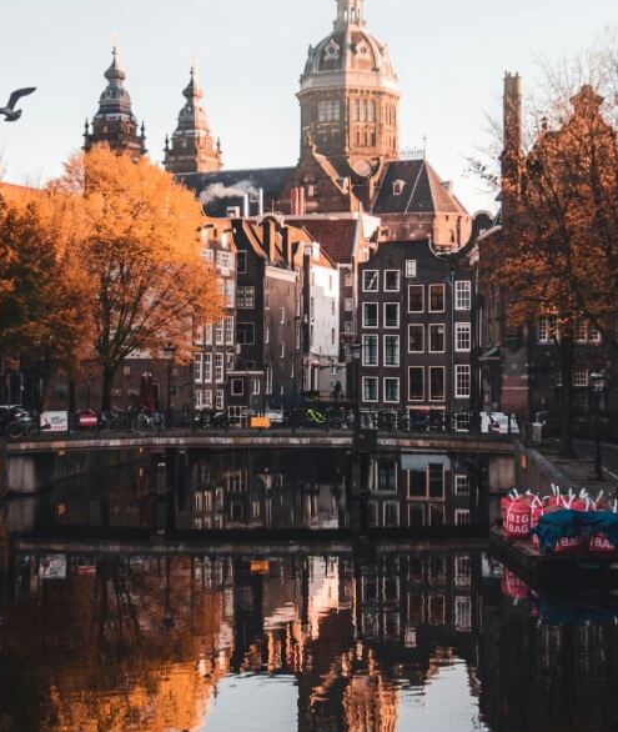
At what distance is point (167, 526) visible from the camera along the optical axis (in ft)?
216

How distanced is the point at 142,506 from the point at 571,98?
29015mm

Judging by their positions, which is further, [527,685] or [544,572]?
[544,572]

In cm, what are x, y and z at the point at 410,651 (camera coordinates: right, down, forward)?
(249, 703, 3748)

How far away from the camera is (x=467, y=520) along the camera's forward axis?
2712 inches

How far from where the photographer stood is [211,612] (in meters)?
43.9

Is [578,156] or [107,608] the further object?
[578,156]

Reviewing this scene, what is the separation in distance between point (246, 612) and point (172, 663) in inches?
308

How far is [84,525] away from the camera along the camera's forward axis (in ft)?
215

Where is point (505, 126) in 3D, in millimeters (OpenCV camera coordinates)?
(8614, -10493, 67614)

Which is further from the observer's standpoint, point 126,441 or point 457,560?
point 126,441

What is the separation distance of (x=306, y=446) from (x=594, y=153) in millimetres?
22410

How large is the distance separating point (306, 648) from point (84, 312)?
43.6 m

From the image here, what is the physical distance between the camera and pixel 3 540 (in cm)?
4984

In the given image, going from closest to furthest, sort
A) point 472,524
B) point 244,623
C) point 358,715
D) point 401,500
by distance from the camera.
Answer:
point 358,715, point 244,623, point 472,524, point 401,500

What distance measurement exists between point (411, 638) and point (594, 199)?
2494cm

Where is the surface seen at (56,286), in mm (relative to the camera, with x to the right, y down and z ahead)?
(-12089, -3789, 74017)

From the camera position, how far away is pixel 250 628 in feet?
135

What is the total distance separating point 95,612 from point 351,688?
1249 centimetres

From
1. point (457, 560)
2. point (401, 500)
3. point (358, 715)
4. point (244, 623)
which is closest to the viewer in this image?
point (358, 715)

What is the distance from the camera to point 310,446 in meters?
74.6

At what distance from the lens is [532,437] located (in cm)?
7780

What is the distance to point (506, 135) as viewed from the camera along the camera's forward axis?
64.1 m
